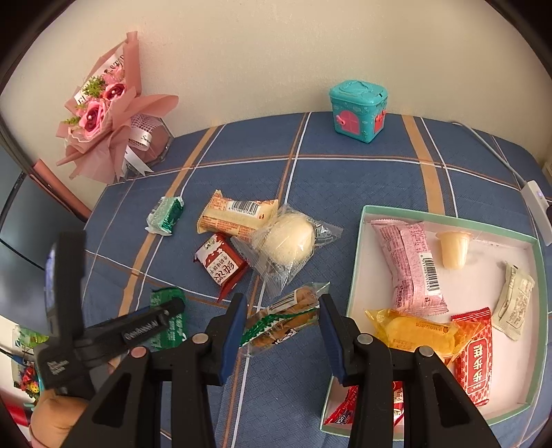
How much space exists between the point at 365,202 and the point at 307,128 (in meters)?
0.19

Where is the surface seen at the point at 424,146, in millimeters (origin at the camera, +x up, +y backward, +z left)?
(156, -260, -235)

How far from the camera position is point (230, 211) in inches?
9.76

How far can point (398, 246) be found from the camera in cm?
17.6

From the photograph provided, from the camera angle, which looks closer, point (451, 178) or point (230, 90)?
point (451, 178)

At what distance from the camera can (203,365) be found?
2.55 inches

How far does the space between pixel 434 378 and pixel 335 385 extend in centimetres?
12.7

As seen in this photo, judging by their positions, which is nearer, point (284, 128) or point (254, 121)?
point (284, 128)

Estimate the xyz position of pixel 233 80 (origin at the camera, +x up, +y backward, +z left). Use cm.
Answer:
(33.1, -33.2, 9.4)

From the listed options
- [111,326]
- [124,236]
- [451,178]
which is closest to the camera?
[111,326]

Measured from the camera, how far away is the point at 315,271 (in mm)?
225

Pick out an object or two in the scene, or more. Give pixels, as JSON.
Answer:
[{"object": "clear-wrapped biscuit pack", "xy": [283, 315]}]

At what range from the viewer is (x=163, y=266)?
0.28 metres

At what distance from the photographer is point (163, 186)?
378mm

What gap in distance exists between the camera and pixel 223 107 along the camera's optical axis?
396 mm

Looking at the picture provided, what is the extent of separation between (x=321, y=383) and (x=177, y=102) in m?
0.49

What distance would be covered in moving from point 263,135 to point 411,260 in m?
0.33

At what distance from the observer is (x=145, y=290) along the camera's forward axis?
0.891 ft
